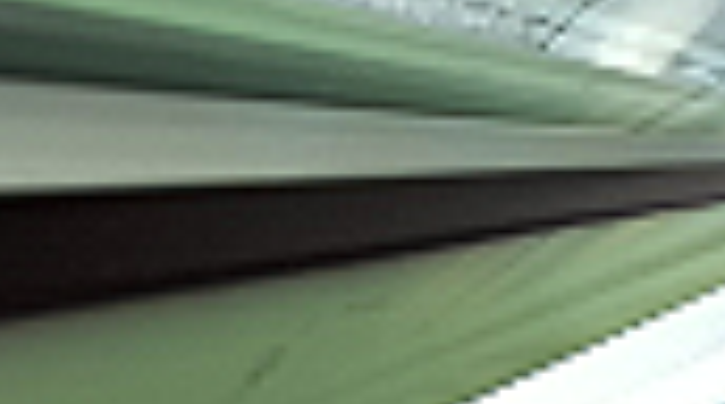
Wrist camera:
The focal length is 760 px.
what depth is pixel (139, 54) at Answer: Its depth is about 0.143 meters.
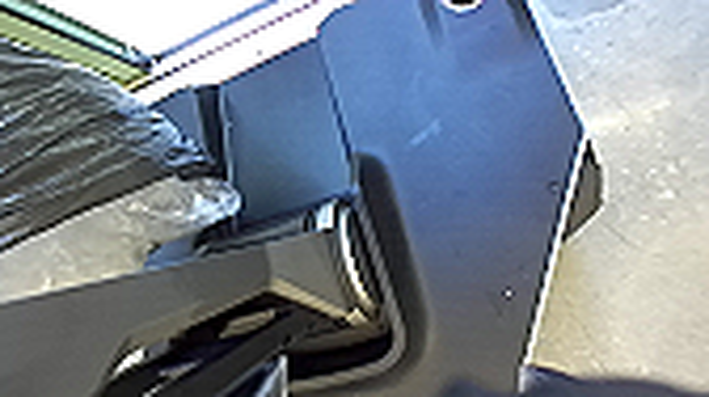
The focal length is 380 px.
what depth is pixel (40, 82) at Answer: Its depth is about 0.266 meters.
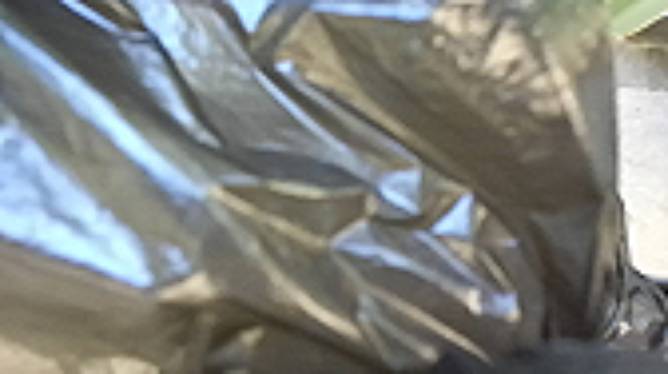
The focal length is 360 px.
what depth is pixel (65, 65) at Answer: Its depth is about 0.109 meters.
